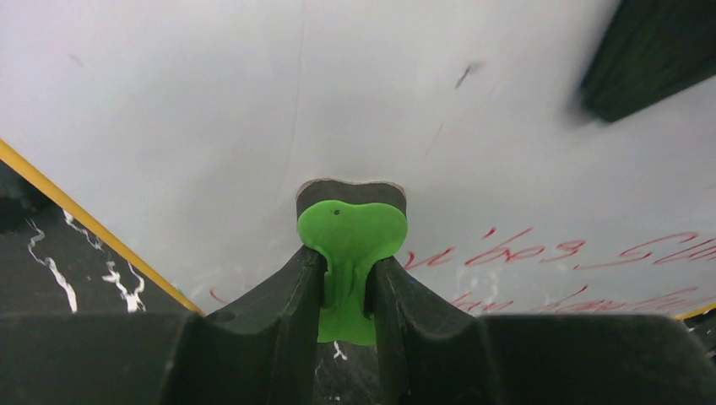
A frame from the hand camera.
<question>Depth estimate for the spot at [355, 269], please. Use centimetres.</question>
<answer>Approximately 12.4 centimetres</answer>
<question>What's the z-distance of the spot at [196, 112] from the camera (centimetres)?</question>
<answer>Approximately 10.1 centimetres</answer>
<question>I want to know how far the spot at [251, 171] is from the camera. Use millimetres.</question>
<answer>Approximately 119 millimetres</answer>
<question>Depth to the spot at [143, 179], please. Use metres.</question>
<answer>Approximately 0.122 metres</answer>
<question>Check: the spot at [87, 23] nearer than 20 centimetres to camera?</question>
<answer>Yes</answer>
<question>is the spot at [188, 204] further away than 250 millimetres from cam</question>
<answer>No</answer>
